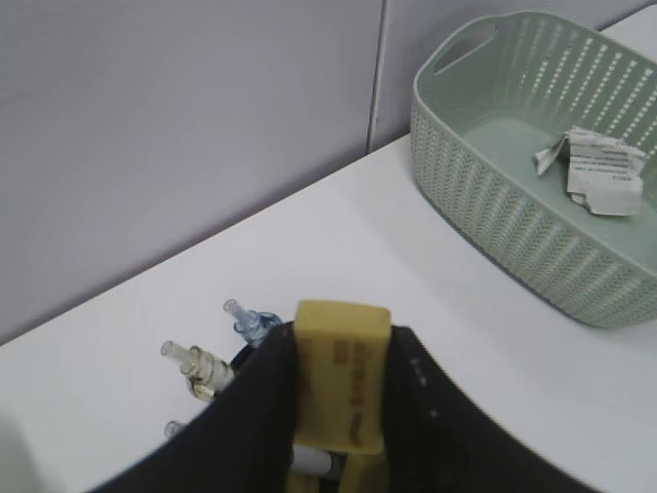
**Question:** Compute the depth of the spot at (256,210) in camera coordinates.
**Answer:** 39 cm.

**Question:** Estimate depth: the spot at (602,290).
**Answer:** 28 cm.

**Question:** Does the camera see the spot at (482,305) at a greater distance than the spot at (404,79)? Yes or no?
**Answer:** No.

